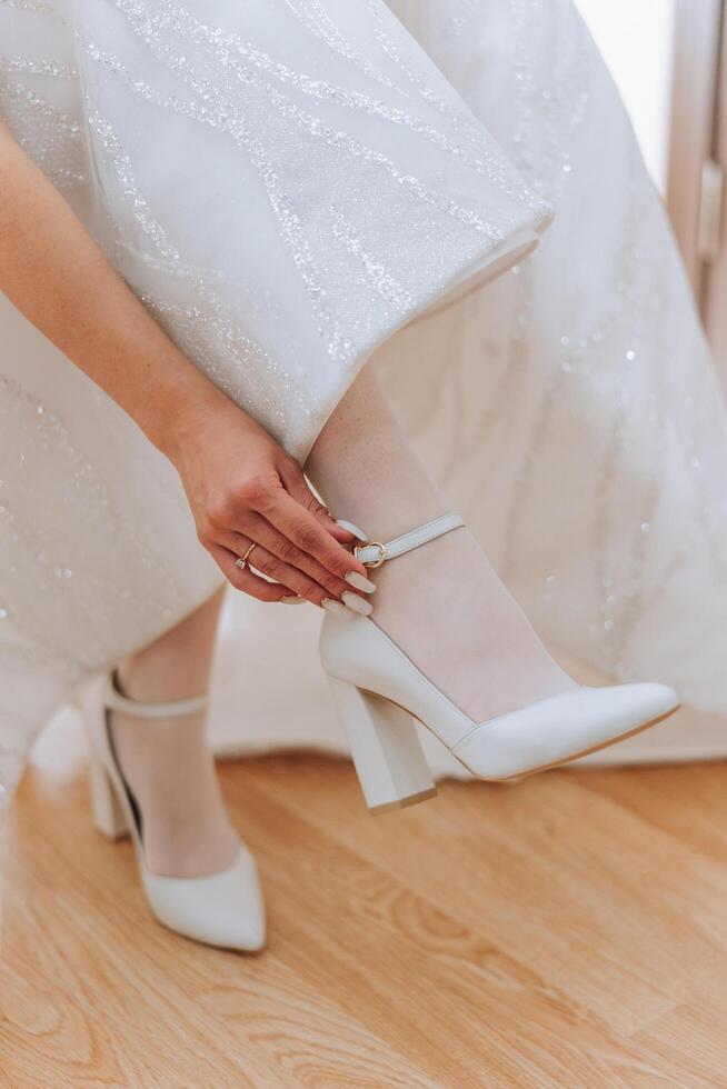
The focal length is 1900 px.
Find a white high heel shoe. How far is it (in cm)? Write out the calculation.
Position in the image: (477, 745)
Endpoints: (324, 668), (654, 725)
Apparent span = √((654 - 324)² + (725 - 668)²) = 335 px
Actual span ≈ 22.0 cm
Distance from the camera = focal length × actual span / apparent span = 1900 × 22.0 / 335 = 124.8 cm
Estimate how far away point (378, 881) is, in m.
1.54
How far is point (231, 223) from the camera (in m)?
1.19
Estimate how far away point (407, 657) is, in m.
1.25
